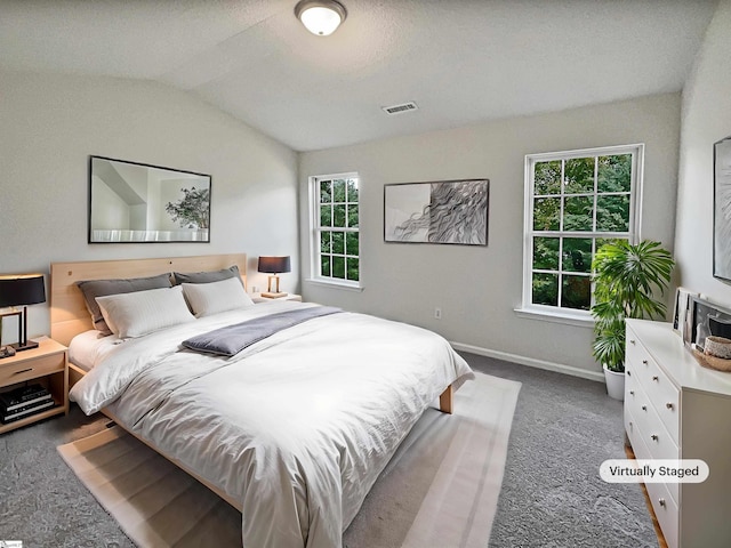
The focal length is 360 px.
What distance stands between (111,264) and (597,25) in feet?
13.4

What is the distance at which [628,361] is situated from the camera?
2.30 meters

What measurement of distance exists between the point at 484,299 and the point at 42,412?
3768 mm

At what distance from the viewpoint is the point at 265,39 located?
2729 mm

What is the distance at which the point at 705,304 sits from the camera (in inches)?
72.4

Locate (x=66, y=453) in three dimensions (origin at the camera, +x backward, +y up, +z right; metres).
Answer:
(-2.13, -1.07, -1.77)

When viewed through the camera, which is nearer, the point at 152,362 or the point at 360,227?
the point at 152,362

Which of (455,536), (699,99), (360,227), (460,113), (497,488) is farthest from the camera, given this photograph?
(360,227)

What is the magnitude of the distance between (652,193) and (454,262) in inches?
69.7

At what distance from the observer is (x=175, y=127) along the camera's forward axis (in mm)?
3611

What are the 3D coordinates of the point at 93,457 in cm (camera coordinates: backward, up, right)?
(-210, -107, -159)

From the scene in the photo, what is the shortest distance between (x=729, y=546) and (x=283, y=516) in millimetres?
1686

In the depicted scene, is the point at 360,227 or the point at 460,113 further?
the point at 360,227

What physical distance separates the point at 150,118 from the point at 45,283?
1.73 meters

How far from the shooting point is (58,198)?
2877 mm

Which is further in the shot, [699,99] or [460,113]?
[460,113]

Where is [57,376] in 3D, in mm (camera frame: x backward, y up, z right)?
(-2615, -743, -2236)

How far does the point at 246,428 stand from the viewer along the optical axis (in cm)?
144

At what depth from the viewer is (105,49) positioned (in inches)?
102

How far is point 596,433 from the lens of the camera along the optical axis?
239 centimetres

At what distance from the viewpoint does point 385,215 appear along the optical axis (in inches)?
171

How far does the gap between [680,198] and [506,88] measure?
5.13ft

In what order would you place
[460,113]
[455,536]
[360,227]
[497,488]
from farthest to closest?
[360,227] → [460,113] → [497,488] → [455,536]
